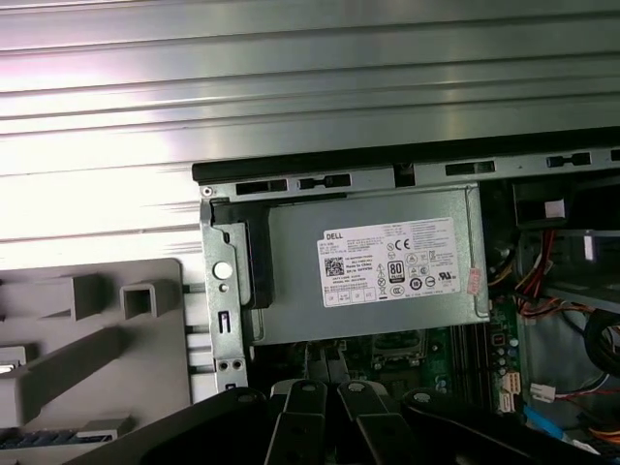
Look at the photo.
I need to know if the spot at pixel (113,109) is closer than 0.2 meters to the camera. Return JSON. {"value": false}
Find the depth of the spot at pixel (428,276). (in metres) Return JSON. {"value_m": 0.215}
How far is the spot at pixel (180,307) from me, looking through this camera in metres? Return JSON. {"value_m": 0.367}
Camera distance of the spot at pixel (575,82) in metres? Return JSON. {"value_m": 0.369}
